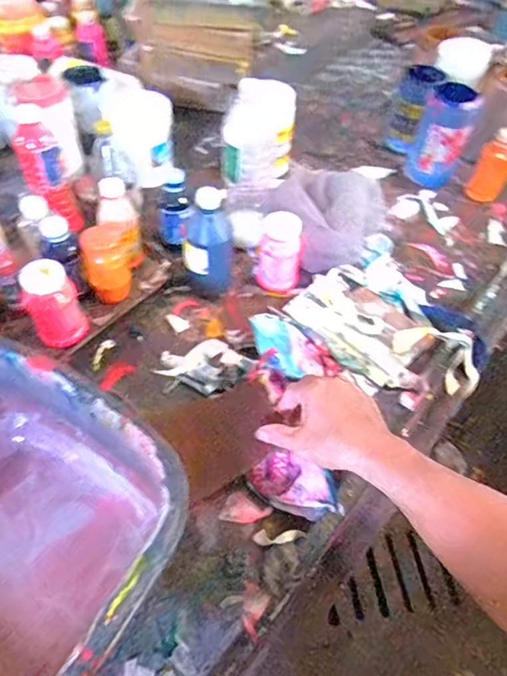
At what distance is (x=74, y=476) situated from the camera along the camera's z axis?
1.866 feet

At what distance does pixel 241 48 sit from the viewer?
1019mm

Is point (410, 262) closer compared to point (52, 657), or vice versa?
point (52, 657)

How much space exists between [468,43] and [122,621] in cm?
115.0

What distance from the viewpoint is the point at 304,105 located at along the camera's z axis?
1160 millimetres

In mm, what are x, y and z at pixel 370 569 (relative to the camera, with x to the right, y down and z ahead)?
(129, 256, 542)

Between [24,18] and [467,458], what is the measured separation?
72.08 inches

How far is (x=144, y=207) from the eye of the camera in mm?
877

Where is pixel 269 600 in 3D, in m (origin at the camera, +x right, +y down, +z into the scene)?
(0.016, 0.276, 0.518)

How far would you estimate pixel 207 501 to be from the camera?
565 mm

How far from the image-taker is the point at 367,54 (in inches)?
58.91

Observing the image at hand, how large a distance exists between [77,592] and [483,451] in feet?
5.758

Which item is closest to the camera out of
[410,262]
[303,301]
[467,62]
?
[303,301]

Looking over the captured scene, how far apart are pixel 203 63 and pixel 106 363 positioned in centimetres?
72.0

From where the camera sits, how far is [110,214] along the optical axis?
0.718m

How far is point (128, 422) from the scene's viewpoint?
43.9 centimetres

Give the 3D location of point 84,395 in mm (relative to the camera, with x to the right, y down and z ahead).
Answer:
(-159, 54, 463)

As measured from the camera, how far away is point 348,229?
75.8cm

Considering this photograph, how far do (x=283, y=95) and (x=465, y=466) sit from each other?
4.573ft

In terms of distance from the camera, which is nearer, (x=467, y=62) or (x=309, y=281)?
(x=309, y=281)

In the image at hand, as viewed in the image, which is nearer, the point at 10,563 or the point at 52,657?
the point at 52,657

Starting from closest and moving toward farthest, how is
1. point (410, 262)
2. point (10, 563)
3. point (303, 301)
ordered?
point (10, 563) → point (303, 301) → point (410, 262)

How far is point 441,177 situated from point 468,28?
3.598 feet
